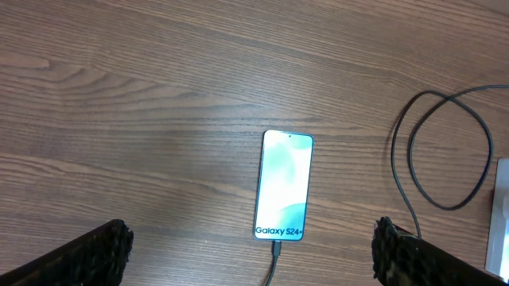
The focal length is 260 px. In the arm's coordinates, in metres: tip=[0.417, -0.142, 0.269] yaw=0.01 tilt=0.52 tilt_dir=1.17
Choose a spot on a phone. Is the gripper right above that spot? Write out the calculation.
Phone: at (287, 150)
Going straight down, the gripper lands at: (210, 169)
Gap right in the picture ≈ 0.108 m
Gap up in the picture ≈ 0.028 m
Picture right, in the arm's axes = (cos(yaw), sin(yaw)) = (cos(0.01), sin(0.01)) = (1.000, 0.010)
Picture up, in the arm's axes = (-sin(yaw), cos(yaw)) = (-0.010, 1.000)
Move = gap right × picture right + gap up × picture up = 0.108 × (1.000, 0.010) + 0.028 × (-0.010, 1.000) = (0.108, 0.029) m
New position = tip + move = (0.417, -0.142) + (0.108, 0.029) = (0.525, -0.113) m
Distance to move = √(0.108² + 0.029²) = 0.112 m
Lined up (within 0.02 m)? 0.112 ≥ 0.02, so no
